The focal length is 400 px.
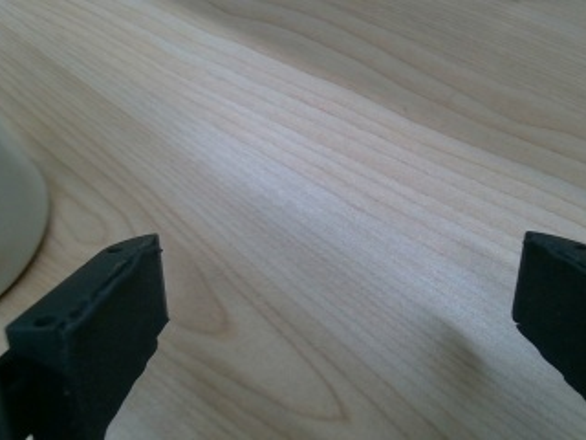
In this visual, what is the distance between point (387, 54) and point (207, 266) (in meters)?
0.115

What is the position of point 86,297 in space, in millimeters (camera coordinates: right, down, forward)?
(-32, 12, 63)

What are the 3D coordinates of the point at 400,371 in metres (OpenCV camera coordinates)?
(0.029, 0.041, 0.106)

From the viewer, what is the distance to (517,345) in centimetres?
10.8

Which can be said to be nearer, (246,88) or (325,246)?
(325,246)

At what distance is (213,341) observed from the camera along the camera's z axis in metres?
0.112

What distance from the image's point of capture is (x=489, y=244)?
0.403ft

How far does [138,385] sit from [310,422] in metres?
0.046

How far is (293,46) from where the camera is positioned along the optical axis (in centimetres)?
16.9

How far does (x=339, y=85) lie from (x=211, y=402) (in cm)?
12.1

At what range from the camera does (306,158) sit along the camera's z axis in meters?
0.141

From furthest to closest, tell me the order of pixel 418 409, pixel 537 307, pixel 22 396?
pixel 418 409
pixel 537 307
pixel 22 396

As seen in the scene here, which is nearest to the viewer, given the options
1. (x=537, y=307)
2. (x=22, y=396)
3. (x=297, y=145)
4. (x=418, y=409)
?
(x=22, y=396)

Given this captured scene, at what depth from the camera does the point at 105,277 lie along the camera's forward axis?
69 mm

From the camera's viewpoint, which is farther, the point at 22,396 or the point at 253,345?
the point at 253,345

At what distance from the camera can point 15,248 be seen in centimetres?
11.6

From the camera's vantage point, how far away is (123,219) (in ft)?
0.431

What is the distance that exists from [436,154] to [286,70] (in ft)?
0.227

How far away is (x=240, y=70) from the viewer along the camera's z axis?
16.3 cm

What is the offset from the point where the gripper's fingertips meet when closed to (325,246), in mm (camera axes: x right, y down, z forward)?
(-2, 2, 12)

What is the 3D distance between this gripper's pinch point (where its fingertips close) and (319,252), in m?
0.012

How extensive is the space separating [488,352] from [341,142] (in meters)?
0.082

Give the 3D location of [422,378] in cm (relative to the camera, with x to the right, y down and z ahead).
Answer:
(3.4, 4.2, 10.5)

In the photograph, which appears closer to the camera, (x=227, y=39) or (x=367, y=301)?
(x=367, y=301)

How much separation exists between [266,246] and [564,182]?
104mm

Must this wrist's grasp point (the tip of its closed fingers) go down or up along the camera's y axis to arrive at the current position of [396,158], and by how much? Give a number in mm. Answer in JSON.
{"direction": "up", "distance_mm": 28}

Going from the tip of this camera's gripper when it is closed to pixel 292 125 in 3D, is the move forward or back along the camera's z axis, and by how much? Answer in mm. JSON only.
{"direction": "forward", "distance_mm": 36}
